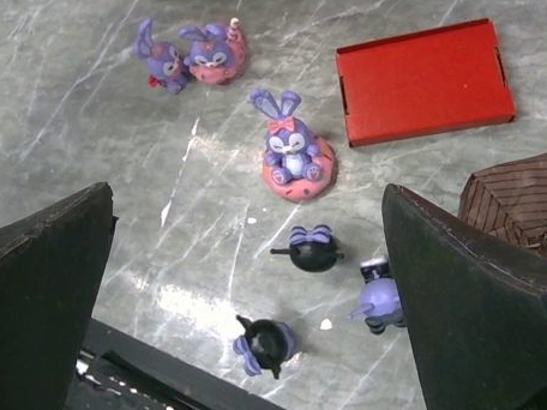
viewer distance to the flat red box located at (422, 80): 380 mm
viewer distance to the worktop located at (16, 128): 535 mm
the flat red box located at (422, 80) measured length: 126 mm
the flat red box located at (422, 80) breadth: 85 mm
